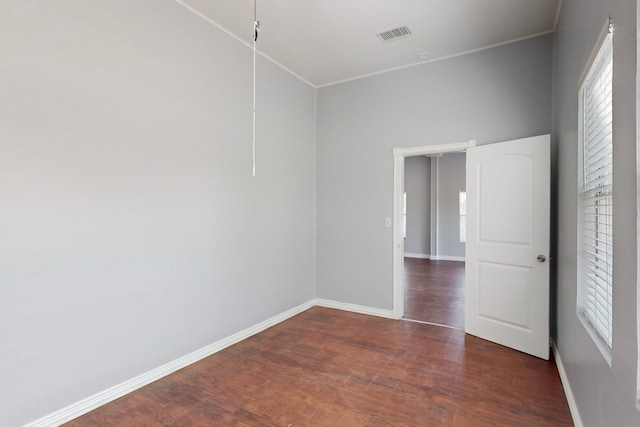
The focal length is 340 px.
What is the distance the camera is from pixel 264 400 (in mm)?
2455

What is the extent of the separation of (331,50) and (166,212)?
2.46 m

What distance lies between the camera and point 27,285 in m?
2.04

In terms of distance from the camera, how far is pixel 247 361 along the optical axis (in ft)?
10.1

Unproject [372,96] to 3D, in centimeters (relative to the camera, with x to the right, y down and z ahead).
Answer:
(68, -152, 441)

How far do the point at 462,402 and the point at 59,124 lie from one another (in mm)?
3297

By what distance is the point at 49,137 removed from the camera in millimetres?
2121

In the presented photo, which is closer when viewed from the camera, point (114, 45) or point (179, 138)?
point (114, 45)

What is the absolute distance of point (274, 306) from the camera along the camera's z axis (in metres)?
4.06

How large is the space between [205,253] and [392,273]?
2313 mm

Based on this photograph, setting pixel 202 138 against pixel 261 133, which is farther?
pixel 261 133

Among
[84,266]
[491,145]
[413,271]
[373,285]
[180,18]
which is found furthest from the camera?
[413,271]

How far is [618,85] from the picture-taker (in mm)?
1357

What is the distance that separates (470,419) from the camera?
221cm

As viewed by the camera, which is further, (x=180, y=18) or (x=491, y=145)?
(x=491, y=145)

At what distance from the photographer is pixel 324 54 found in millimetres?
3850

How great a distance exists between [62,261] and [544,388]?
354cm

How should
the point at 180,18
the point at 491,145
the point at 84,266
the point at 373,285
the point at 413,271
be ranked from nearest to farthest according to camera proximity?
the point at 84,266, the point at 180,18, the point at 491,145, the point at 373,285, the point at 413,271

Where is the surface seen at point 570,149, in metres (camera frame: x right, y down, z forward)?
(1.87, -0.48, 2.53)

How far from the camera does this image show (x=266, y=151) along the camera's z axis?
12.8 feet

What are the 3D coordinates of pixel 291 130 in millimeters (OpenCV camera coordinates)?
(-363, -1058, 4320)

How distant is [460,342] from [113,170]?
3529 mm

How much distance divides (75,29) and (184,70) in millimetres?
840
